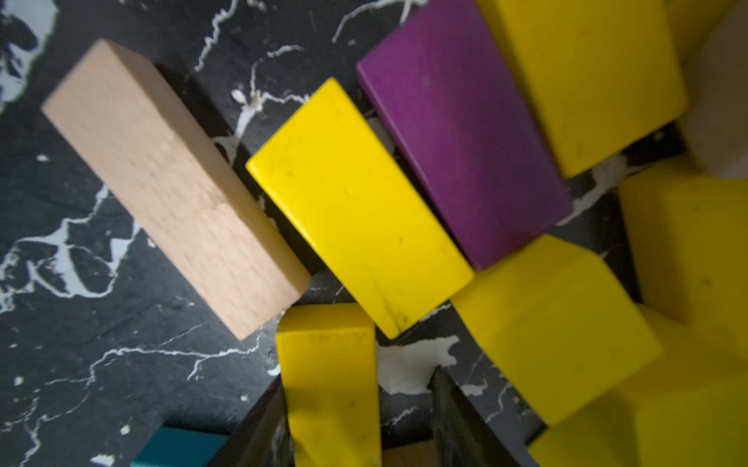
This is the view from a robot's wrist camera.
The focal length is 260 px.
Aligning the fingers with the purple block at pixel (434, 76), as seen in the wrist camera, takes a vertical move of 9.2 cm up.
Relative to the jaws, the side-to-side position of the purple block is 1.6 cm right.
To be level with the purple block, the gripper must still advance 0.7 cm.
